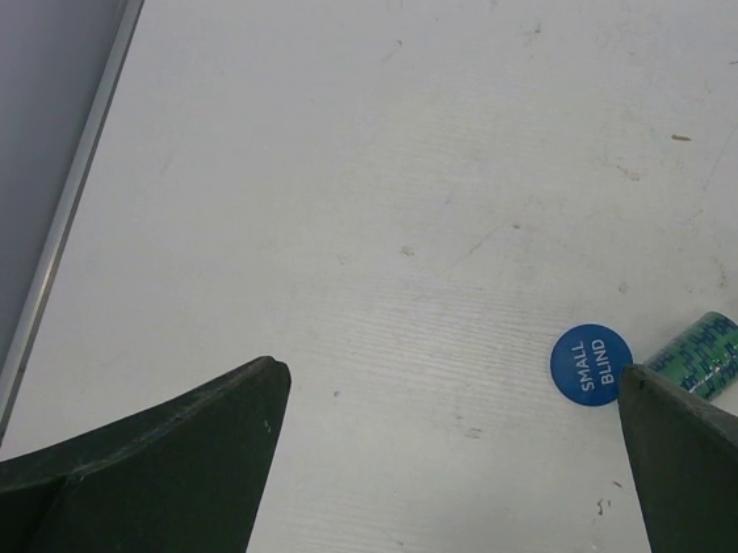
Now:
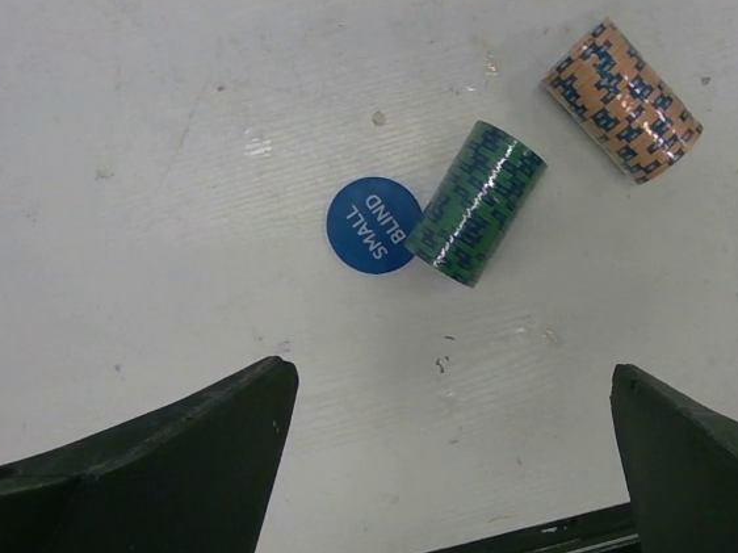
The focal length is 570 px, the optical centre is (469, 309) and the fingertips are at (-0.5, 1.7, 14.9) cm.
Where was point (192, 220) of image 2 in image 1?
[452, 306]
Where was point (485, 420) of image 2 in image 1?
out of view
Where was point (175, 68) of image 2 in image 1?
[491, 204]
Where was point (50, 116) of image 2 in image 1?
[392, 203]
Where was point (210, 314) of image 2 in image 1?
[429, 382]
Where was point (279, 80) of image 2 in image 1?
[560, 236]
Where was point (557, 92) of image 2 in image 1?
out of view
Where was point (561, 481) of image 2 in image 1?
out of view
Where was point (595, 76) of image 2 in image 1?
out of view
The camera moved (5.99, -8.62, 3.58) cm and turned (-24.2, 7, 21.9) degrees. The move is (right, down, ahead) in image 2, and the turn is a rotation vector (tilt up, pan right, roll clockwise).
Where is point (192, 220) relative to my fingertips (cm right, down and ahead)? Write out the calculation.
Same point in image 1: (452, 306)
Lens distortion: small
Without the rotation = (452, 306) rotated by (24.2, -7, -21.9) degrees = (328, 76)
Disparity in y = 76 - 220 = -144 px
Pixels from centre = 76 - 309 = -233 px
Depth = (focal length × move down - pixels from centre × move ahead) / disparity = (570 × (-8.62) - (-233) × 3.58) / (-144) = (-4913.4 - (-834.14)) / (-144) = -4079.26 / (-144) = 28.3 cm
Right of the camera ≈ -13.9 cm
Down from the camera ≈ -4.5 cm
From the fingertips = (right, down, depth) - fingertips = (-13.9, -4.5, 28.3) - (-0.5, 1.7, 14.9) = (-13.4, -6.2, 13.4) cm
Between the fingers? no
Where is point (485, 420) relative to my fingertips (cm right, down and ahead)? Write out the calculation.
Same point in image 1: out of view, so can't triangulate
Estimated depth ≈ 31.6 cm
Right of the camera = (x - centre x) × depth / focal length = (485 - 469) × 31.6 / 570 = 0.9 cm
Down from the camera = (y - centre y) × depth / focal length = (420 - 309) × 31.6 / 570 = 6.2 cm
From the fingertips = (right, down, depth) - fingertips = (0.9, 6.2, 31.6) - (-0.5, 1.7, 14.9) = (1.4, 4.5, 16.7) cm
Between the fingers? no
